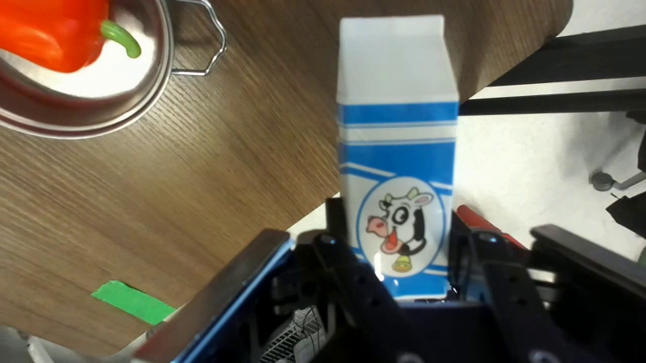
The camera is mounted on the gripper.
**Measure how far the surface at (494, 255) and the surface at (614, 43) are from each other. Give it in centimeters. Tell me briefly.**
Approximately 21 cm.

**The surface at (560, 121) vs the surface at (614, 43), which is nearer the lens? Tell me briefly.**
It looks like the surface at (614, 43) is nearer.

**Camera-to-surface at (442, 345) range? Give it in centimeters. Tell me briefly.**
About 8 cm from the camera.

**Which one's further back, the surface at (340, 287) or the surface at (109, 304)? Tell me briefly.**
the surface at (109, 304)

